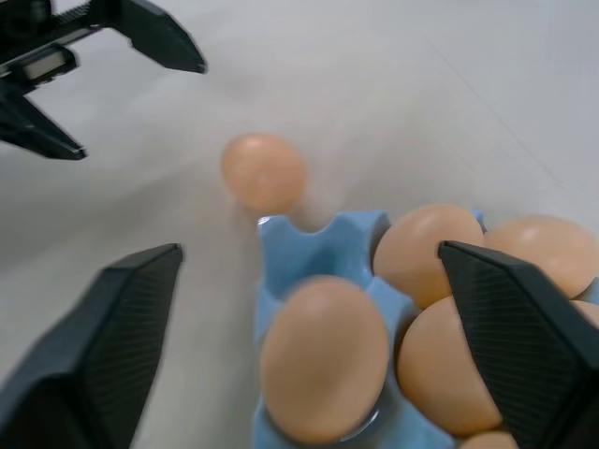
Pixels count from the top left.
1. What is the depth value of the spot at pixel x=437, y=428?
Somewhere near 12 centimeters.
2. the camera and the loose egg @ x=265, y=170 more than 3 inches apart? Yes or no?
yes
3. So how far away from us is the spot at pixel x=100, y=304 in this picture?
About 6 centimeters.
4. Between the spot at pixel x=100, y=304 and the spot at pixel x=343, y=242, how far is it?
About 13 centimeters.
